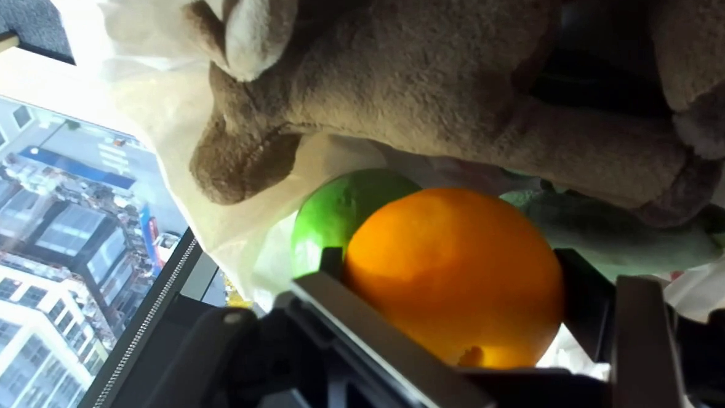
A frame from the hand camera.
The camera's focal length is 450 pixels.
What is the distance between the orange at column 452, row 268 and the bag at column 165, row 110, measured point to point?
13.5 centimetres
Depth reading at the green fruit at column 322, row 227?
18.6 centimetres
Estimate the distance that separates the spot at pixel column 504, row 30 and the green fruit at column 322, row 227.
10.2 centimetres
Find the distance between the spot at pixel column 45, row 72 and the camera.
128.5 centimetres
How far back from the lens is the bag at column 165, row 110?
18.8 centimetres
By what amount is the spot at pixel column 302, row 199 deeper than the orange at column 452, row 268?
8.9 centimetres
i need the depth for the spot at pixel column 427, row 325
12.8 centimetres
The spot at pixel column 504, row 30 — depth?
11.8 centimetres
